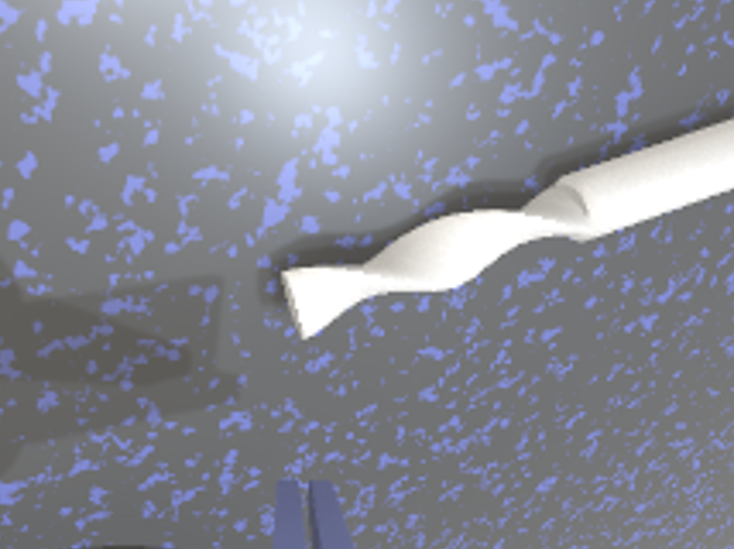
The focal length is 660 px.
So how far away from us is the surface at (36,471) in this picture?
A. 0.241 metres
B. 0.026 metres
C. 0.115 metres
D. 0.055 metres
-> C. 0.115 metres
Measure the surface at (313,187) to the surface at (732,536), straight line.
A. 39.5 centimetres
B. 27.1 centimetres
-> B. 27.1 centimetres
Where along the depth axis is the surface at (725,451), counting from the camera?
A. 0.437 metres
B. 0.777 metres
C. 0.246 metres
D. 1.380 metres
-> C. 0.246 metres
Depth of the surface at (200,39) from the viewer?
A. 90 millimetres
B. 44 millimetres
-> A. 90 millimetres
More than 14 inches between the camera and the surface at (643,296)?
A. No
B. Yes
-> A. No
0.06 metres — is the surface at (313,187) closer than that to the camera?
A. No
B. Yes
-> A. No
